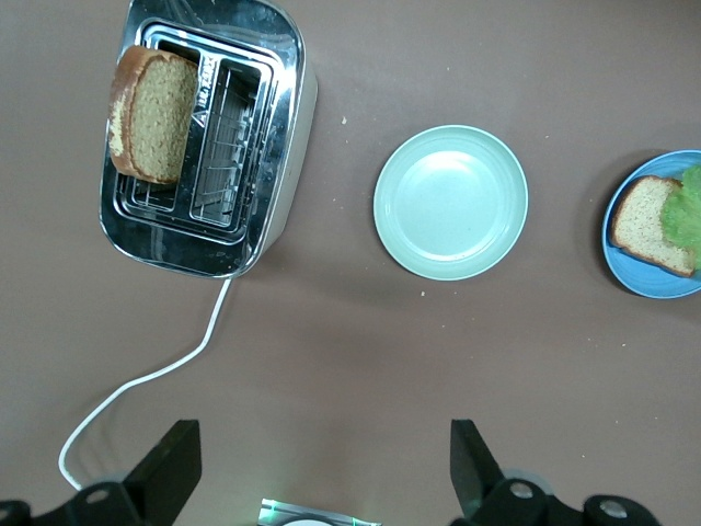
How far do you have to raise or lower the gripper, in its own frame, to point straight at the pale mint-green plate near column 451, row 192? Roughly is fine. Up 0.13 meters
How far should you strafe to line up with the metal toaster near column 208, row 225? Roughly is fine. Left 0.12 meters
From the gripper's perspective, how far above or below its aim is the metal toaster near column 208, row 225? Roughly is fine. Up 0.08 meters
what correction lines the end effector up with the slice near column 154, row 84? horizontal and vertical
Roughly is fine. Left 0.15 meters, then up 0.19 meters
How far ahead, along the approach direction, is the pale mint-green plate near column 451, row 192 from the gripper fingers? Roughly is fine. 0.41 meters
The metal toaster near column 208, row 225: still ahead of the fingertips after they advance 0.1 meters in the direction they face? (Y/N) Y
Does the pale mint-green plate near column 451, row 192 appear on the right-hand side relative to the gripper? (Y/N) Y
What is the depth gap between the gripper fingertips and the slice near column 154, row 84, along the approach direction only? Roughly is fine. 0.18 meters
